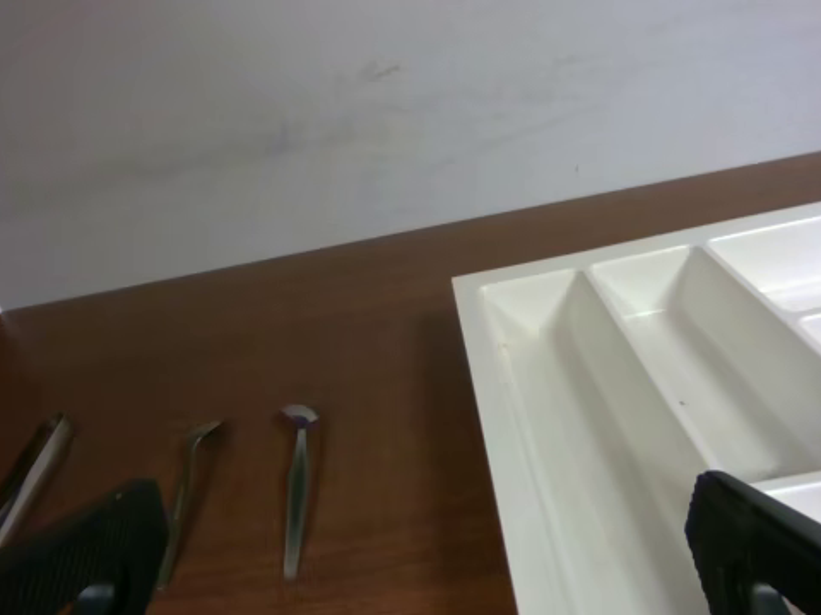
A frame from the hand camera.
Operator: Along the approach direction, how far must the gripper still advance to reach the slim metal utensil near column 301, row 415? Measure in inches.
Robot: approx. 9.6 in
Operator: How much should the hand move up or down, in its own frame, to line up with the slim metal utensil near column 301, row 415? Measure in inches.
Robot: 6.5 in down
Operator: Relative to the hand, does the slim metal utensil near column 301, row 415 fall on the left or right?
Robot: left
